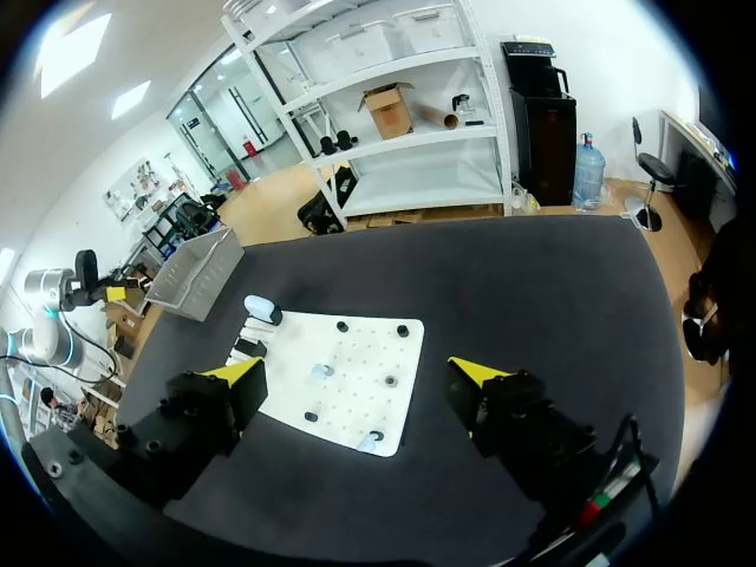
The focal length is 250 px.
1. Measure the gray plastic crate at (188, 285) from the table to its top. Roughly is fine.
It's 8 cm tall.
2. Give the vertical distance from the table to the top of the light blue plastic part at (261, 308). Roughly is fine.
Its top is 5 cm up.
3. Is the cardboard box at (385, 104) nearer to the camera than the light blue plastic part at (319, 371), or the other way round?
That's the light blue plastic part.
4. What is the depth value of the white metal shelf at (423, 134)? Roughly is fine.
Approximately 110 cm.
